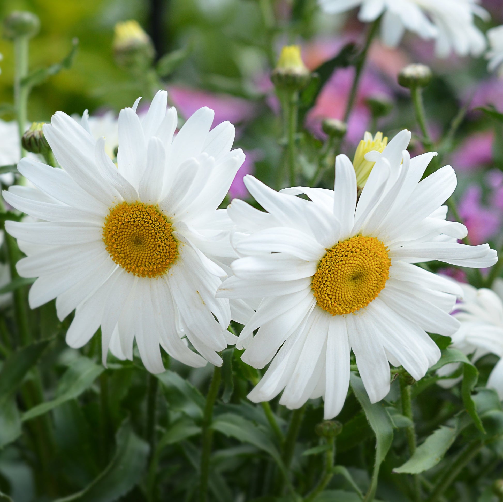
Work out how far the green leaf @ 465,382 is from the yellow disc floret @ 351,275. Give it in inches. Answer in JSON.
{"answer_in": 2.3}
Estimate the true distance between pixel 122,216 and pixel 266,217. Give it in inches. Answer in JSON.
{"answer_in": 1.9}
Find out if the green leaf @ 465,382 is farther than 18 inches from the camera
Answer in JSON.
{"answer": false}
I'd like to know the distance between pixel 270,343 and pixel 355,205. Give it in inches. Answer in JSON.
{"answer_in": 1.8}
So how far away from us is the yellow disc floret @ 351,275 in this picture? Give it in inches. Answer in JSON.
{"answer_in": 10.0}
